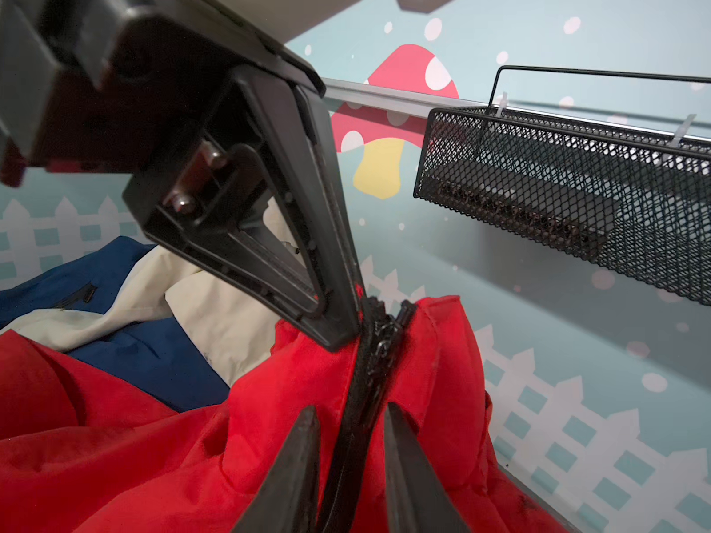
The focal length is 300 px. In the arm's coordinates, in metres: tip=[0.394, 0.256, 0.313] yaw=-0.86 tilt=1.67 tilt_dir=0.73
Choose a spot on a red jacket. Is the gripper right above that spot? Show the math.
Red jacket: pixel (62, 452)
Spot straight below the gripper: (350, 444)
Offset right in the image: about -0.174 m
Offset up in the image: about 0.077 m, ignoring height (the point only appears below the landing spot because of the viewpoint)
Image right, in the arm's axes = (cos(yaw), sin(yaw)) = (cos(-0.86), sin(-0.86)) = (0.652, -0.758)
Image up, in the arm's axes = (-sin(yaw), cos(yaw)) = (0.758, 0.652)
Move = offset right * image right + offset up * image up = -0.174 * (0.652, -0.758) + 0.077 * (0.758, 0.652) = (-0.055, 0.182) m
Target = tip + move = (0.394, 0.256) + (-0.055, 0.182) = (0.339, 0.438) m
Distance to move = sqrt((-0.055)^2 + 0.182^2) = 0.190 m
Lined up (within 0.02 m)? 0.190 >= 0.02, so no
